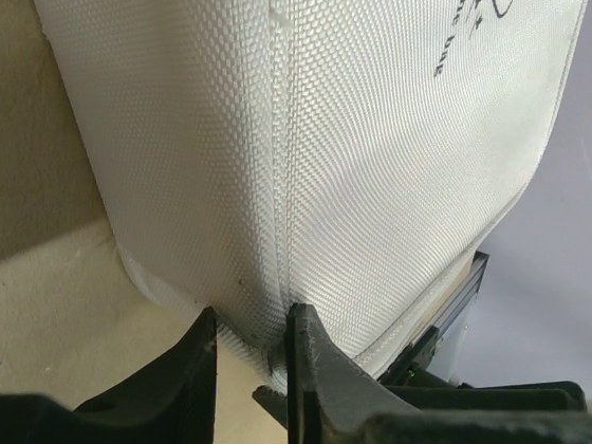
**Question:** What's the length of the vector from the spot at pixel [503, 245] to the spot at pixel [123, 139]?
A: 28 inches B: 45 inches
**Answer:** A

**Question:** What's the depth of the spot at pixel [45, 153] in this frame?
A: 6 inches B: 10 inches C: 3 inches
**Answer:** A

**Question:** Say the depth of the spot at pixel [529, 207].
A: 54 inches B: 27 inches C: 7 inches D: 14 inches
**Answer:** B

